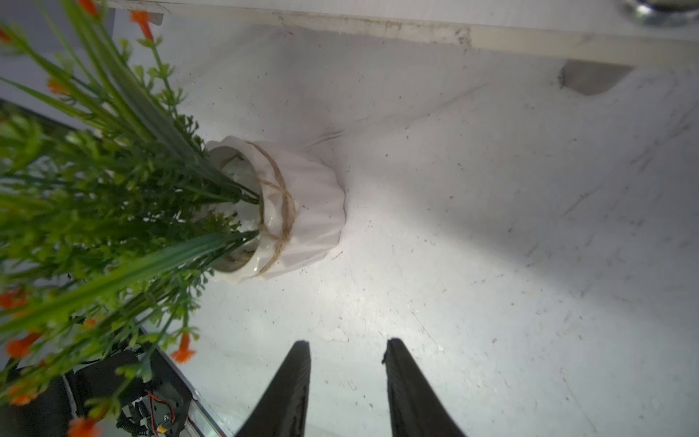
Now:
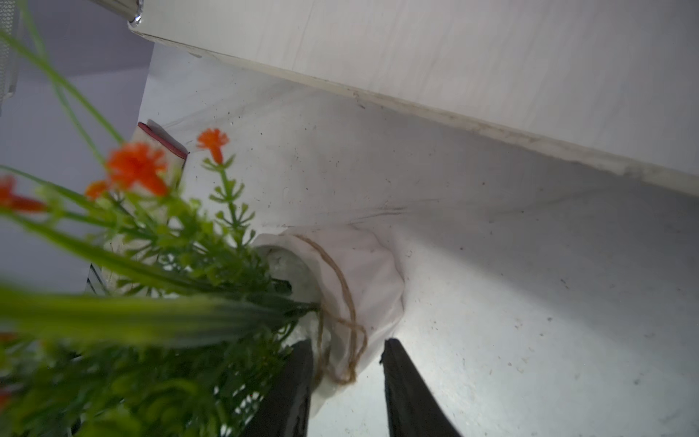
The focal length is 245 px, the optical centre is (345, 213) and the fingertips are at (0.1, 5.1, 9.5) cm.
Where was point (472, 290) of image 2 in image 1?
[396, 187]
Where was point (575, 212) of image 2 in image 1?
[465, 107]
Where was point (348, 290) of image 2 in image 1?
[280, 174]
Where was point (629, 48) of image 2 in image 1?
out of view
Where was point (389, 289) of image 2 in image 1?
[325, 190]
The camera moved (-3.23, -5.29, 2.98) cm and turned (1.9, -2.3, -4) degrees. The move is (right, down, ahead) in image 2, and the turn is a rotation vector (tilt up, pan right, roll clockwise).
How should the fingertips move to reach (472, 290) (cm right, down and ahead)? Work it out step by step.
In image 1: (396, 187)
Lens distortion: small, but non-square pixels can throw off triangulation
Depth by eye ≈ 15.1 cm
Right of the camera ≈ 7.8 cm
Down from the camera ≈ 4.4 cm
Offset = (right, down, depth) − fingertips = (7.8, 4.4, 15.1) − (0.1, 5.1, 9.5) = (7.7, -0.7, 5.6) cm
Is that point where the fingertips would close? no
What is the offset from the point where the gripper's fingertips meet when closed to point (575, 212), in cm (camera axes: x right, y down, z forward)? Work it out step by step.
In image 1: (465, 107)
Lens distortion: small
Without the rotation = (465, 107) rotated by (-1.9, 2.3, 4) degrees = (483, 123)
Shift in x = 483 − 575 = -92 px
Pixels from centre = 483 − 345 = 138 px
Depth = (focal length × move right − pixels from centre × move ahead) / shift = (245 × (-3.23) − 138 × 2.98) / (-92) = (-791.35 − 411.24) / (-92) = -1202.59 / (-92) = 13.1 cm
Right of the camera = (x − centre x) × depth / focal length = (575 − 345) × 13.1 / 245 = 12.3 cm
Down from the camera = (y − centre y) × depth / focal length = (212 − 213) × 13.1 / 245 = -0.1 cm
Offset = (right, down, depth) − fingertips = (12.3, -0.1, 13.1) − (0.1, 5.1, 9.5) = (12.2, -5.2, 3.6) cm
Is that point where the fingertips would close? no
